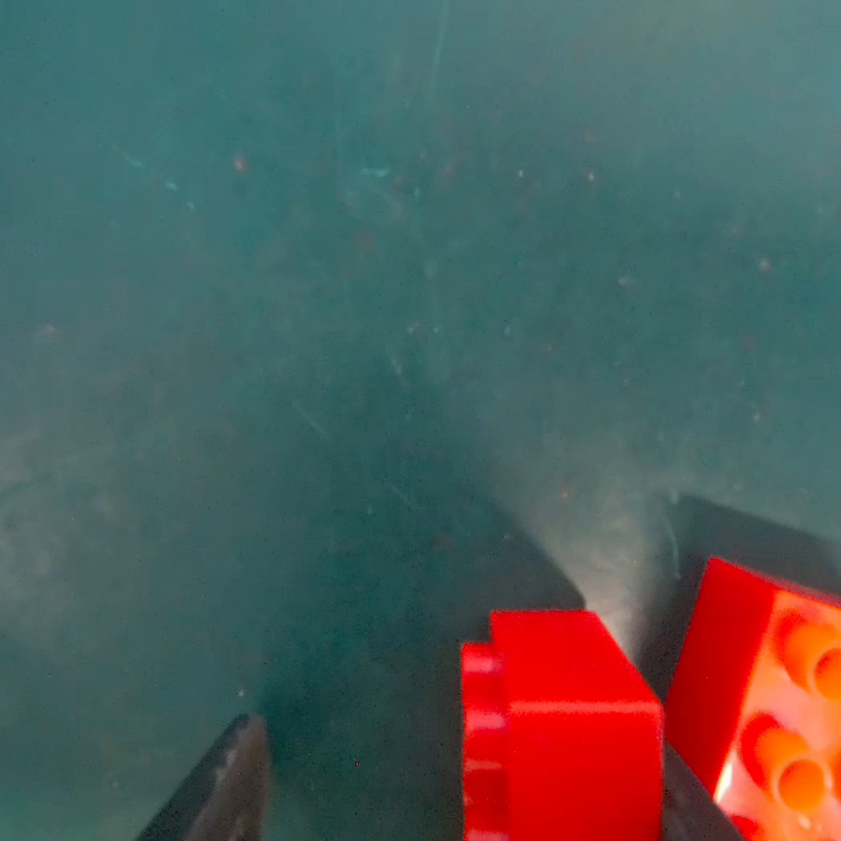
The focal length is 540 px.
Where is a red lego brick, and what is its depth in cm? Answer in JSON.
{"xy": [562, 711], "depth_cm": 6.7}
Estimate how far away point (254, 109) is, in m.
0.092
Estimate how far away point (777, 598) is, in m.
0.083
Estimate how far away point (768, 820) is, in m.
0.082
